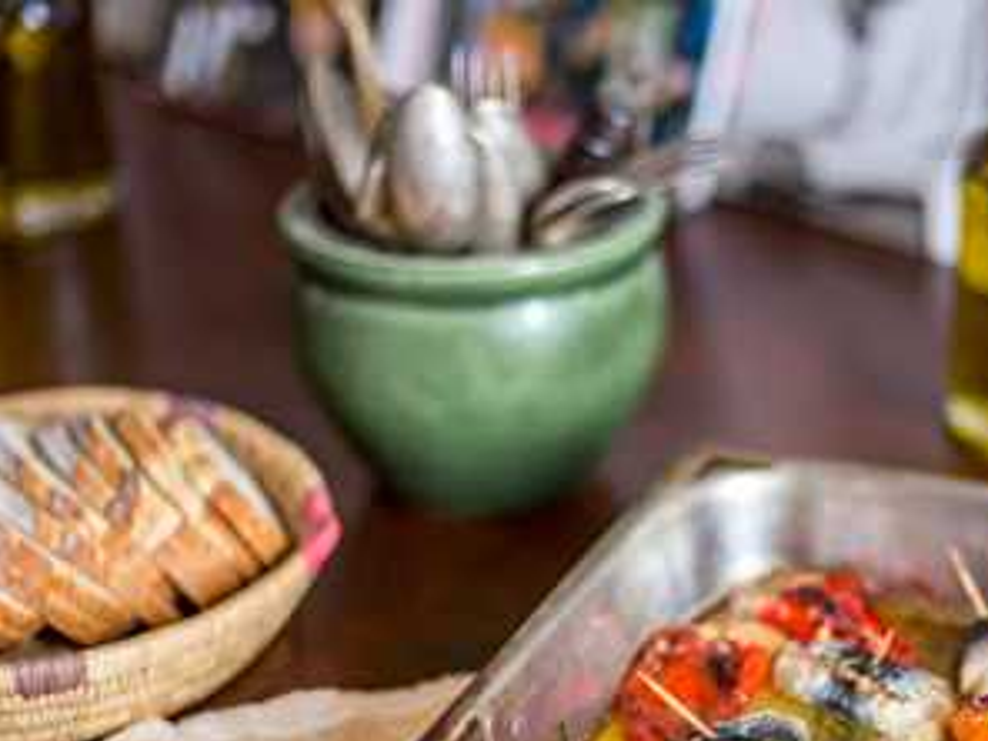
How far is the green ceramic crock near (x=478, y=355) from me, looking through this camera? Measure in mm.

1277 millimetres

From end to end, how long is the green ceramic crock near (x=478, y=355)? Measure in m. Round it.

0.14 metres

